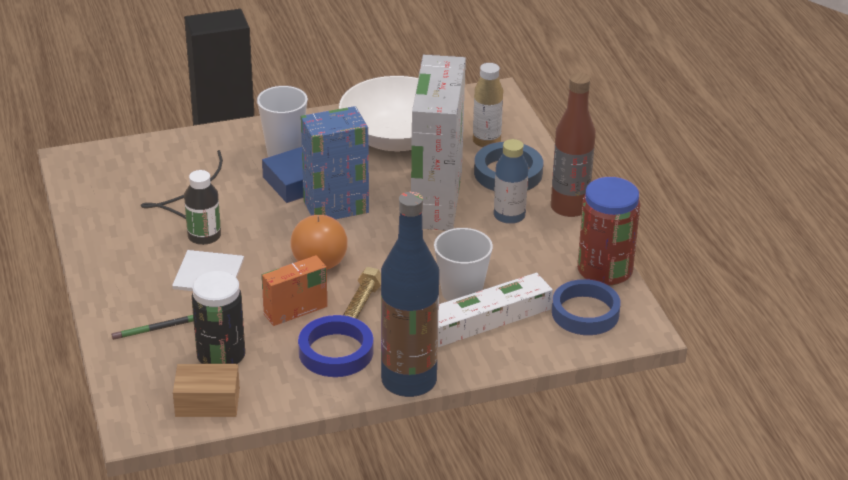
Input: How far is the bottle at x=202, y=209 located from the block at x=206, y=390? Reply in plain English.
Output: About 0.37 m, straight-line.
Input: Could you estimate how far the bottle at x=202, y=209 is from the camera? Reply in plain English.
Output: Depth: 2.51 m.
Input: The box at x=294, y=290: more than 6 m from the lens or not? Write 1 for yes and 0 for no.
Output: 0
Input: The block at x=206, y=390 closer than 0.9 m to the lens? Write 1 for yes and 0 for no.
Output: 0
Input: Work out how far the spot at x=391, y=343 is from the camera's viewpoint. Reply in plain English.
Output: 2.24 m or so.
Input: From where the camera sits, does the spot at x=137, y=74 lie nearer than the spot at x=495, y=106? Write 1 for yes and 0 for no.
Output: 0
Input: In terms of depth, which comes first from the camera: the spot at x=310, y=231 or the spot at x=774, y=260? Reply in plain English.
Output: The spot at x=310, y=231 is the nearer one.
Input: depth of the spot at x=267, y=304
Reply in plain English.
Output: The depth is 2.39 m.
